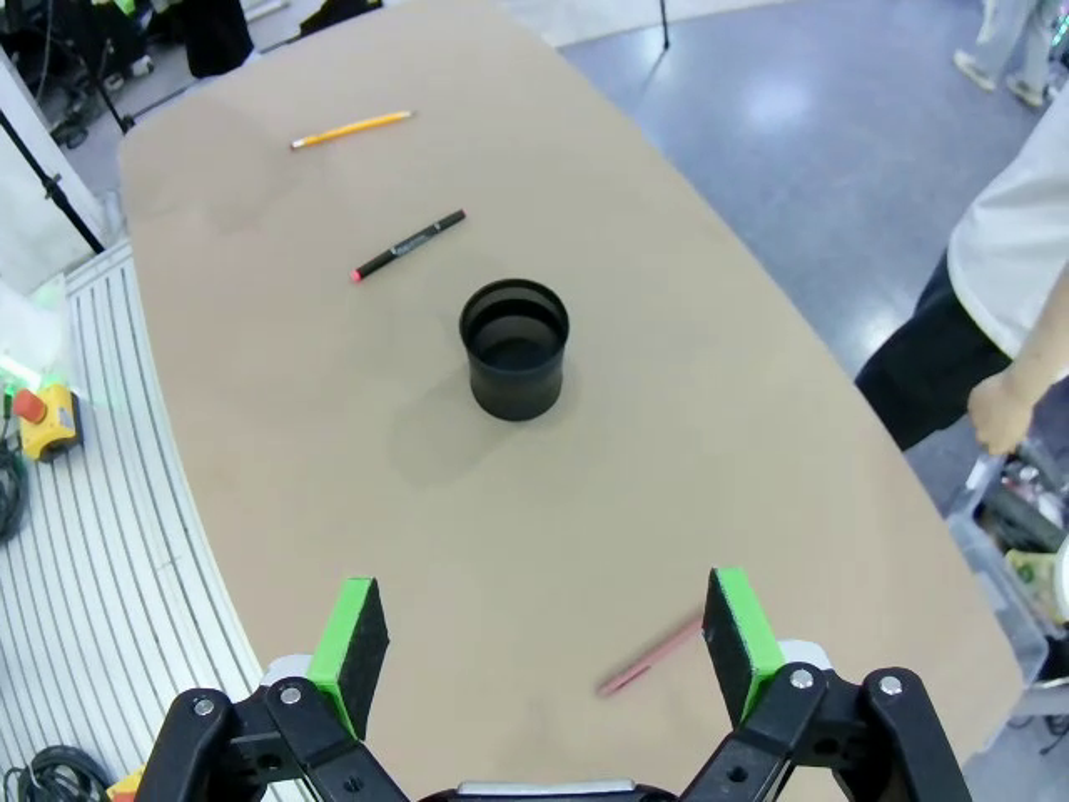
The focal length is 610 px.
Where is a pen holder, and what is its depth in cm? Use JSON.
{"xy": [513, 321], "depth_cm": 51.7}
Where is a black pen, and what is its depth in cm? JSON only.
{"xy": [458, 216], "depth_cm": 60.2}
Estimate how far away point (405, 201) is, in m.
0.618
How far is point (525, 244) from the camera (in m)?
0.597
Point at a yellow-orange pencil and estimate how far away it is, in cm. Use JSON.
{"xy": [398, 116], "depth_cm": 66.4}
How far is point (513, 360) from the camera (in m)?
0.539
